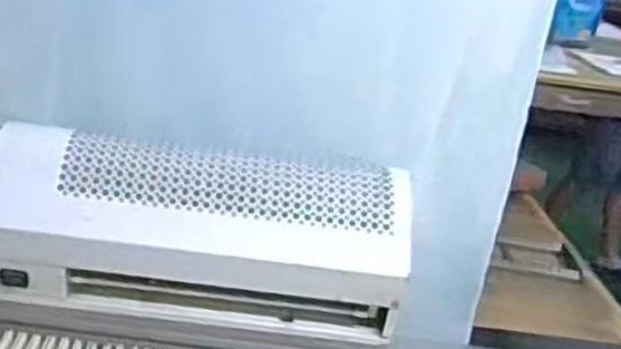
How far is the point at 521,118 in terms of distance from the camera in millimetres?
1107

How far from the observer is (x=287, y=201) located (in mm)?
997

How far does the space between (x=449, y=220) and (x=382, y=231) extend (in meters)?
0.193

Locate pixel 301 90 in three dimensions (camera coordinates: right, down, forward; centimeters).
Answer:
(-1.3, -10.6, 107.1)

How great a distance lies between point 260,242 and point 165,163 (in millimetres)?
149

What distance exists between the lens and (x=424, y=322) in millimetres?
1165

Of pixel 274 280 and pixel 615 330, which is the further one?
pixel 615 330

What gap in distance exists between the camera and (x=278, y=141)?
1.085 metres

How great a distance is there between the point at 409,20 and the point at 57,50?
1.469 ft

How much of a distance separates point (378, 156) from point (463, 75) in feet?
0.482

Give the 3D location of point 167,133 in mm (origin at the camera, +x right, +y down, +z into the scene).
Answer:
(-188, -54, 1088)

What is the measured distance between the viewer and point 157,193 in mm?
963

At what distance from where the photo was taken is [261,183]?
3.292ft

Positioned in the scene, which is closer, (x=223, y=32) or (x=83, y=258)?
(x=83, y=258)

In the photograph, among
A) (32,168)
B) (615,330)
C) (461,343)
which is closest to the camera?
(32,168)

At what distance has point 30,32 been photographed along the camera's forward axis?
1055 millimetres

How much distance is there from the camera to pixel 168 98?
1080 mm

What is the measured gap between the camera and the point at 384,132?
1092 millimetres

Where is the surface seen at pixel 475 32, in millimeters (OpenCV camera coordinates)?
(202, -175, 1067)

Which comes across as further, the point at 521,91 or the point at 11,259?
the point at 521,91

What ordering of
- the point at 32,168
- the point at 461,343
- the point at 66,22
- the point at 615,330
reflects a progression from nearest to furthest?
1. the point at 32,168
2. the point at 66,22
3. the point at 461,343
4. the point at 615,330

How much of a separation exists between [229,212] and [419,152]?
0.931ft

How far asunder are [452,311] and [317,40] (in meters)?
0.418
